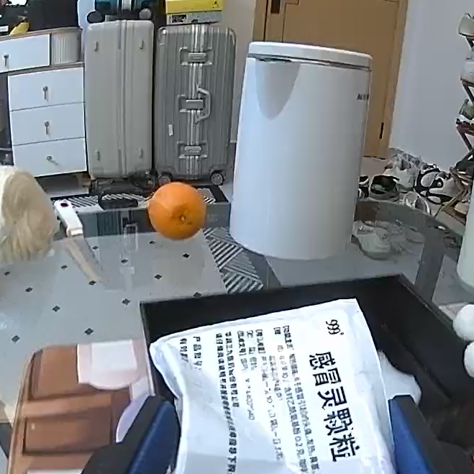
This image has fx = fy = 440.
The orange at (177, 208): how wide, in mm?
63 mm.

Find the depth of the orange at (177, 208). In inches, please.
17.9 in.

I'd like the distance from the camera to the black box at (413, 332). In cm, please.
28.8 cm.

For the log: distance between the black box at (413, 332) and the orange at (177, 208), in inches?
11.2 in.

